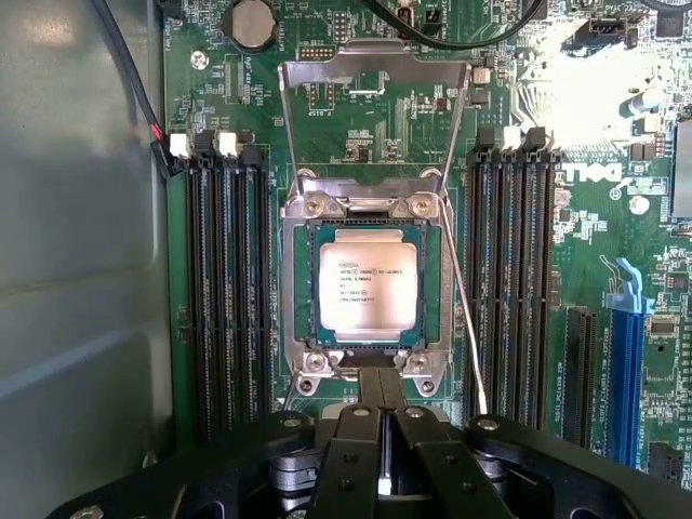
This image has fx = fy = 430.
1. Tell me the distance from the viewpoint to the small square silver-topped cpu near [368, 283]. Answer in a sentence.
Its depth is about 0.188 m.
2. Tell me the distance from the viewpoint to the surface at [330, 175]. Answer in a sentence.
Its depth is about 0.192 m.
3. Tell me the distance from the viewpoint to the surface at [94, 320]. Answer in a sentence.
Its depth is about 0.146 m.
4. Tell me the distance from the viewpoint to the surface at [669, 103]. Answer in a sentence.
Its depth is about 0.186 m.
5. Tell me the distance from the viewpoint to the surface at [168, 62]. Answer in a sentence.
Its depth is about 0.190 m.
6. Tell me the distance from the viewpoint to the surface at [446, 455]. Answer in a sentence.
Its depth is about 0.086 m.
